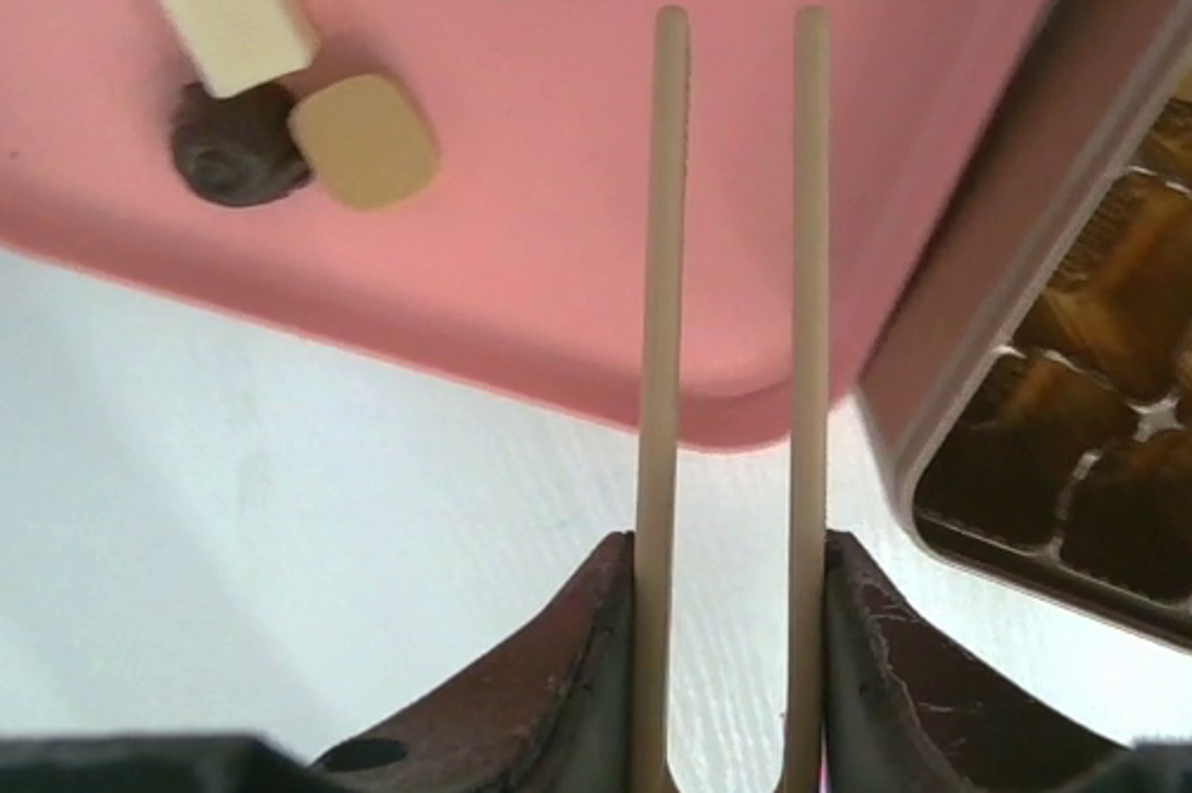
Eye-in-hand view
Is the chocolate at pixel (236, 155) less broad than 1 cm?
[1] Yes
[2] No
[2] No
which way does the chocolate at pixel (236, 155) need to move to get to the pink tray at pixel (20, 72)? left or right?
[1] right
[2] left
[2] left
